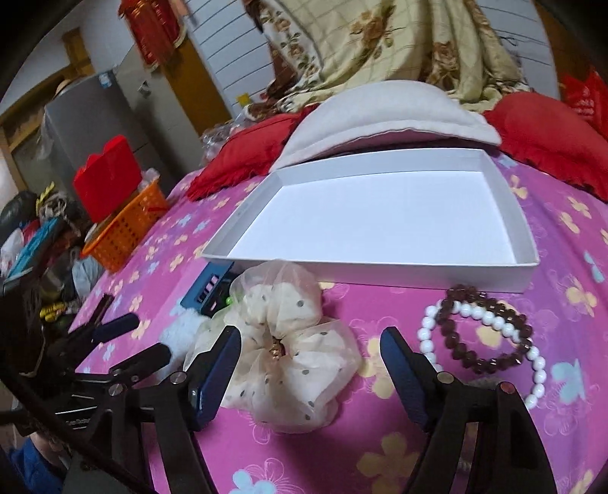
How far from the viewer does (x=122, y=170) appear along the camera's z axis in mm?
436

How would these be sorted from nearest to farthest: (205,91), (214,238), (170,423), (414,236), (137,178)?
(170,423)
(414,236)
(214,238)
(137,178)
(205,91)

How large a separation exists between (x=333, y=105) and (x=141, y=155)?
4.412 ft

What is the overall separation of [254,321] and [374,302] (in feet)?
0.300

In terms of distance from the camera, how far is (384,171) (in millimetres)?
301

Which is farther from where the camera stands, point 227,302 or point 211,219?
point 211,219

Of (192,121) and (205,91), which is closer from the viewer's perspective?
(205,91)

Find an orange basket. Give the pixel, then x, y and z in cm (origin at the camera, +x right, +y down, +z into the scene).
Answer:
(129,227), at (-47.8, -11.4, 49.4)

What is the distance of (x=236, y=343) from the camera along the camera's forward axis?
10.9cm

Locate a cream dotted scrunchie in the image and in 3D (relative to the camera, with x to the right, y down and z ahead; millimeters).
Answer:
(288,342), at (-11, 46, 145)

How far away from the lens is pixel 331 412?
12.0cm

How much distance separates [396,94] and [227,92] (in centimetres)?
114.8

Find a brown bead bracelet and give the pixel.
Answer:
(490, 330)

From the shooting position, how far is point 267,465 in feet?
0.372

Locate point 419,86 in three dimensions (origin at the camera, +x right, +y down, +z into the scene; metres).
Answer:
(0.218, -0.351, 0.305)

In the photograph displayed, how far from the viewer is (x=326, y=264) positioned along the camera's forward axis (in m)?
0.182

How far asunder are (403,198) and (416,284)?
0.434 feet

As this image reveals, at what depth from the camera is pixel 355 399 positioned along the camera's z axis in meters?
0.130

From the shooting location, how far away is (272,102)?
0.831 meters

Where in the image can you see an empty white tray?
(524, 275)

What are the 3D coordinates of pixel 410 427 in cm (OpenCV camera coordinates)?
(6.1, 9.2, 10.5)
